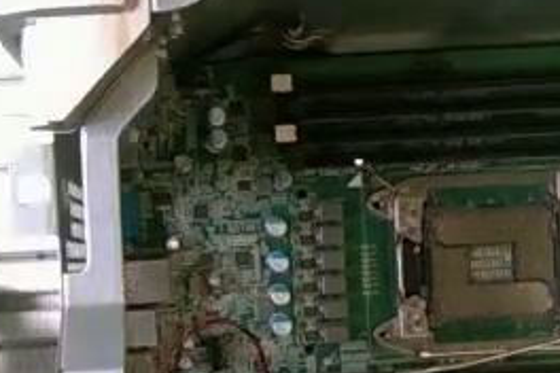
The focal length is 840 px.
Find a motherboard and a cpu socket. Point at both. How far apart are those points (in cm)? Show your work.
Motherboard: at (461, 314), depth: about 35.3 cm
Cpu socket: at (484, 240), depth: about 35.1 cm
Offset across the image: about 3.3 cm
Depth offset = 35.3 - 35.1 = 0.2 cm
Total distance = sqrt(offset across the image^2 + depth offset^2) = sqrt(3.3^2 + 0.2^2) = 3.3 cm
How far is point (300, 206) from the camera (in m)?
0.353
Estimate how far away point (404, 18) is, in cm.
30.3
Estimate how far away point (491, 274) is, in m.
0.352
